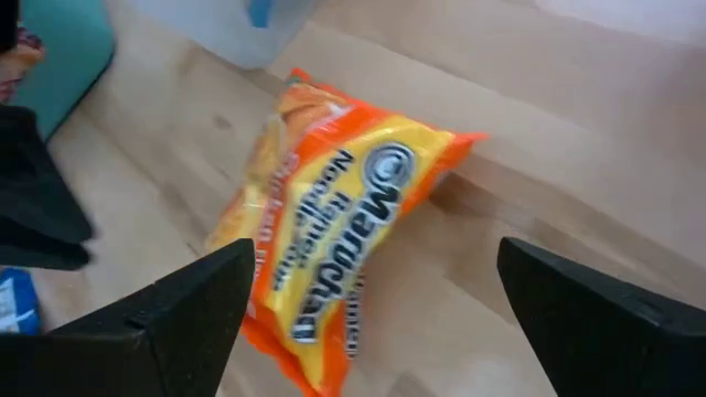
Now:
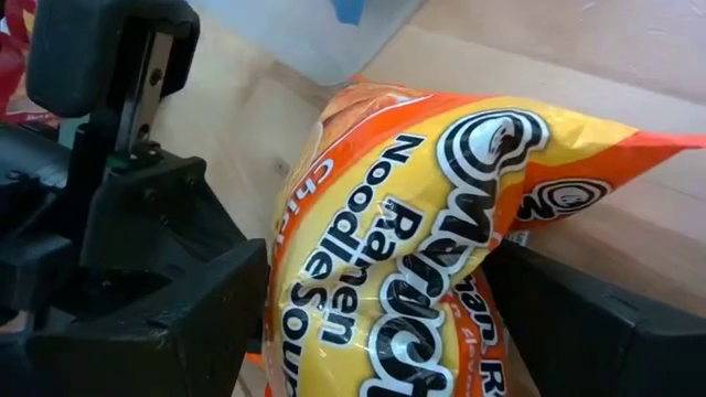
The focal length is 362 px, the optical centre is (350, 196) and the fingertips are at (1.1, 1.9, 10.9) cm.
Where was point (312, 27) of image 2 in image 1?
[231, 25]
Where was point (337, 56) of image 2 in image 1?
[253, 48]
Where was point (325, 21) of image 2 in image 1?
[240, 22]
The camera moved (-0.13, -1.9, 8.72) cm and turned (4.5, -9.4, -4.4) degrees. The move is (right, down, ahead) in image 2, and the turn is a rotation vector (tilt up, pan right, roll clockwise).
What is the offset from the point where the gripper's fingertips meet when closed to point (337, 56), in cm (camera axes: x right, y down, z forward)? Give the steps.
Match in image 1: (253, 48)
Lens distortion: too large to triangulate
Depth by eye ≈ 16.3 cm
Right of the camera = (x - centre x) * depth / focal length = (337 - 350) * 16.3 / 362 = -0.6 cm
Down from the camera = (y - centre y) * depth / focal length = (56 - 196) * 16.3 / 362 = -6.3 cm
Offset = (right, down, depth) - fingertips = (-0.6, -6.3, 16.3) - (1.1, 1.9, 10.9) = (-1.7, -8.2, 5.4) cm
Between the fingers? no
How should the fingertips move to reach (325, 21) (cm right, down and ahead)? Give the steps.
Match in image 1: (240, 22)
Lens distortion: small
Corrected for the turn = (240, 22) rotated by (-4.5, 9.4, 4.4) degrees = (316, 55)
Disparity in y = 55 - 21 = 34 px
Pixels from centre = 55 - 196 = -141 px
Depth = (focal length * move down - pixels from centre * move ahead) / disparity = (362 * (-1.9) - (-141) * 8.72) / 34 = (-687.8 - (-1229.52)) / 34 = 541.72 / 34 = 15.9 cm
Right of the camera = (x - centre x) * depth / focal length = (325 - 350) * 15.9 / 362 = -1.1 cm
Down from the camera = (y - centre y) * depth / focal length = (21 - 196) * 15.9 / 362 = -7.7 cm
Offset = (right, down, depth) - fingertips = (-1.1, -7.7, 15.9) - (1.1, 1.9, 10.9) = (-2.2, -9.6, 5.0) cm
Between the fingers? no
